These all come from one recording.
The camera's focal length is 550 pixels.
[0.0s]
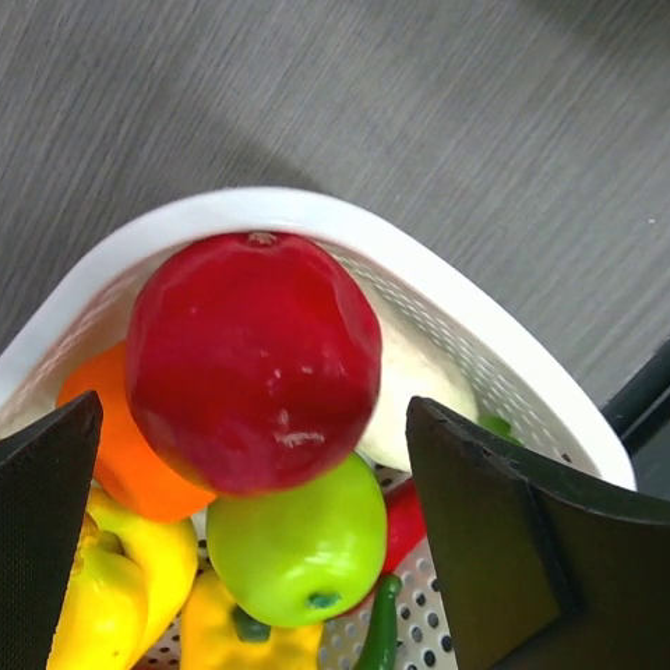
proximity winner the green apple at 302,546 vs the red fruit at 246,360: The red fruit.
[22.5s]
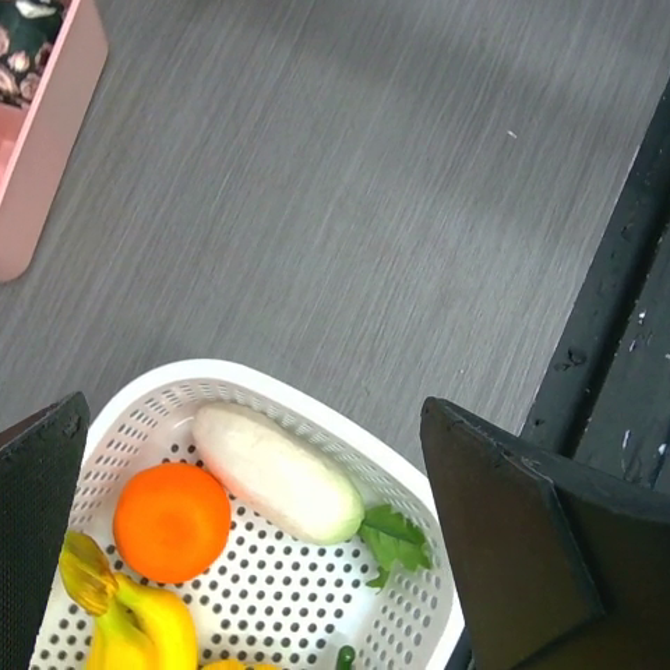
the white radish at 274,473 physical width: 5.2 cm.
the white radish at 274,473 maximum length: 13.0 cm.
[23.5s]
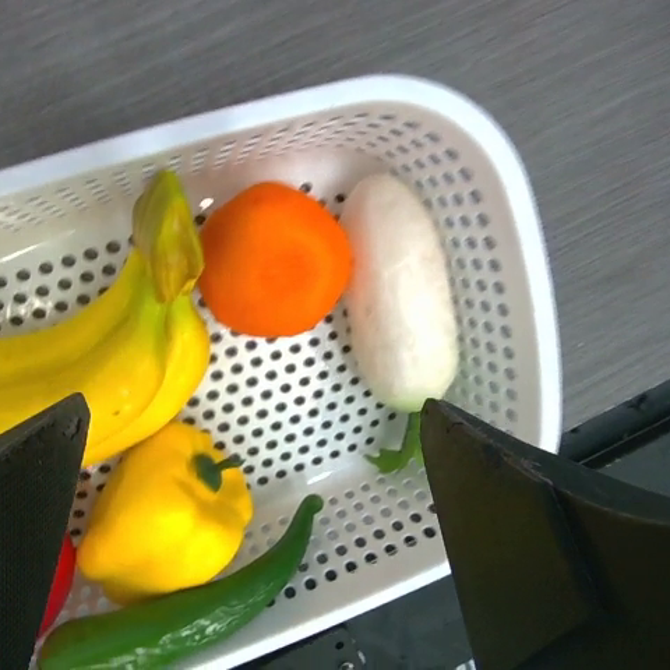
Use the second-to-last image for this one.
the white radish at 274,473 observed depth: 34.3 cm.
